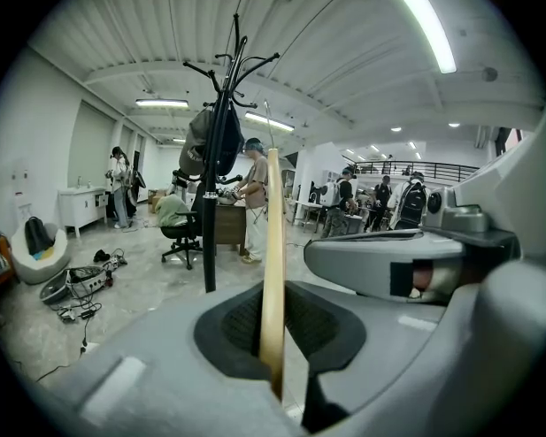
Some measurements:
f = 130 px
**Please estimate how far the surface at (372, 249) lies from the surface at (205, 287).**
Around 71.1 cm, point to point.

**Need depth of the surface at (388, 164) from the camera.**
368.2 cm.

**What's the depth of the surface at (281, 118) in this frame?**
I'd say 303.8 cm.

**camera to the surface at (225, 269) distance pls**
Approximately 161.8 cm.

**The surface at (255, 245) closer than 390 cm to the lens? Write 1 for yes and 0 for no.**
1

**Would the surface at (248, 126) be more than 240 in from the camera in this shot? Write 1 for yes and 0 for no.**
0

